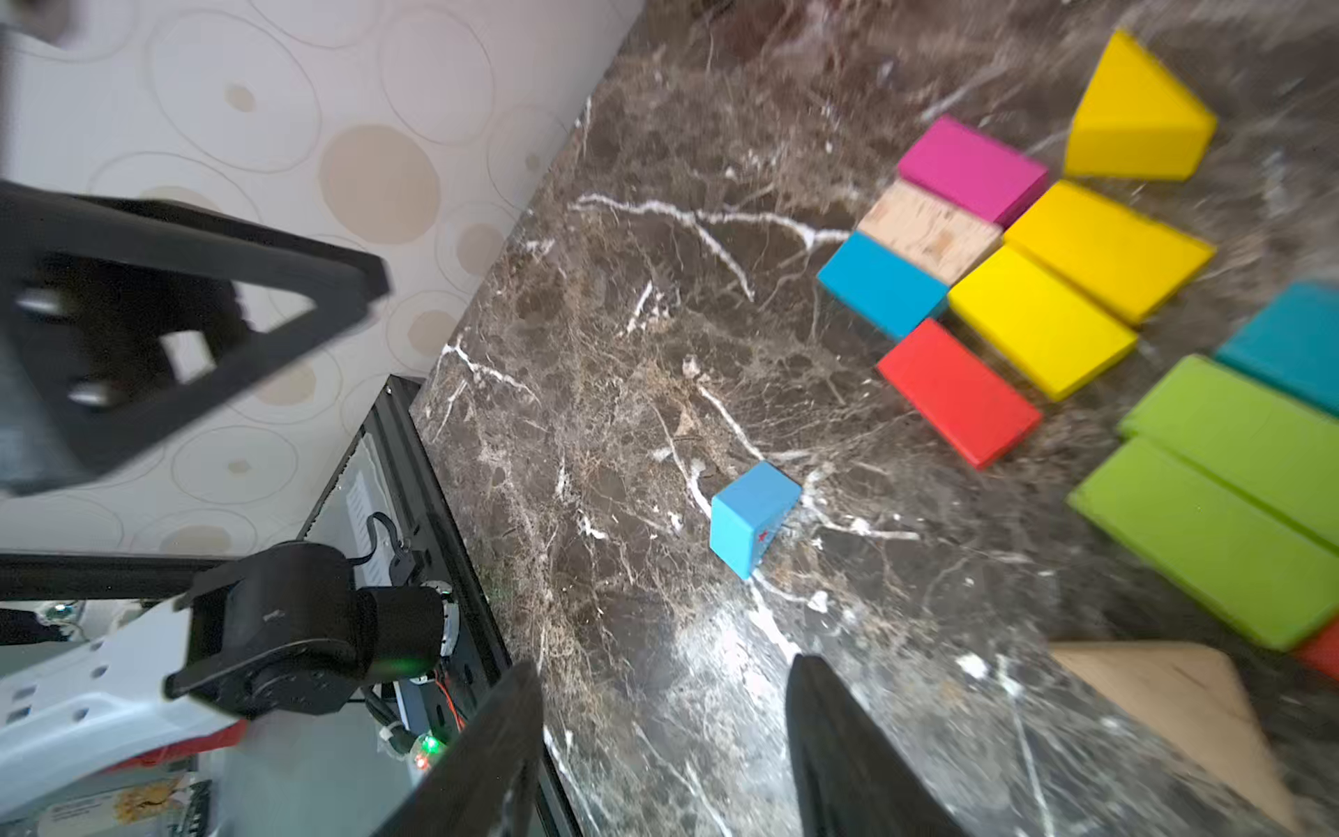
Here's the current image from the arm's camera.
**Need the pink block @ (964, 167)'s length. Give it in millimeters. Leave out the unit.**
62

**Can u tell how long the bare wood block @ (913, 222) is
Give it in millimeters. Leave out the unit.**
59

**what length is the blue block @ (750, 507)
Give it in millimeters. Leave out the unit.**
53

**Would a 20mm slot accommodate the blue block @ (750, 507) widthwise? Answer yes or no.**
No.

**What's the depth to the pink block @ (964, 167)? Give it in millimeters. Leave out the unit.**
225

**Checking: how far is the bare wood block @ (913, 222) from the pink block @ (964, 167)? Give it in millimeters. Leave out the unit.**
31

